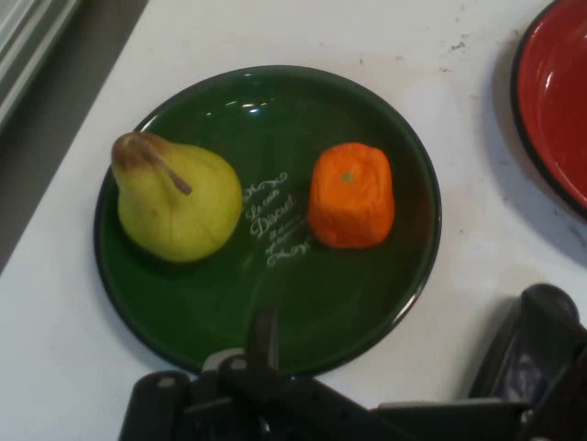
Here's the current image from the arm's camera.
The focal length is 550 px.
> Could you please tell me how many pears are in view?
There is one pear in view.
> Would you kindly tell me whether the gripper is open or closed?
It looks open.
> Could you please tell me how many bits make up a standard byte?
Eight bits.
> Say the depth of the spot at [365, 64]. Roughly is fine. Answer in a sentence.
The spot at [365, 64] appears at a camera distance of 439 mm.
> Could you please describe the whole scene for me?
A green plate with a dark rim and white decorative writing sits on a white surface, holding a yellow-green pear and a wrinkled, blocky orange item. Part of a red dish with a dark rim shows at the right edge. Black gripper parts are visible along the bottom of the view.
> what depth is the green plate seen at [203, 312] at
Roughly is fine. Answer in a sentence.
The green plate seen at [203, 312] has a depth from the camera of 362 mm.
